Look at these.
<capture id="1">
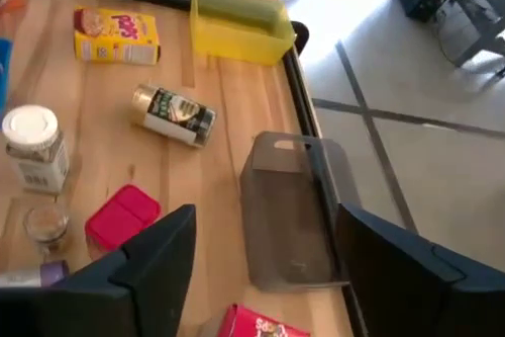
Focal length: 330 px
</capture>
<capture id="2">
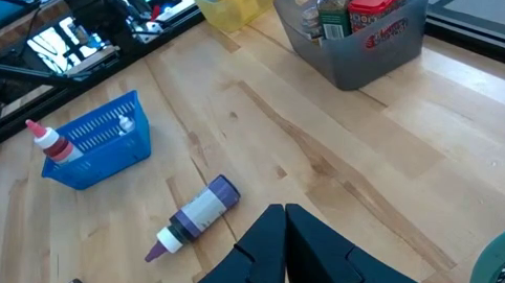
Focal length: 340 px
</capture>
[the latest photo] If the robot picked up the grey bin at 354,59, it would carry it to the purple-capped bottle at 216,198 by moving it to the left in the frame.
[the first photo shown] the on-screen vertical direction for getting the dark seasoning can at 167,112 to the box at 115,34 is up
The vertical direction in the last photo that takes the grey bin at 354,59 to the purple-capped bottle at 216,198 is down.
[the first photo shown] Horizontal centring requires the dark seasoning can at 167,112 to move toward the right.
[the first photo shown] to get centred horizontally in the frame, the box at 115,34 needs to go right.
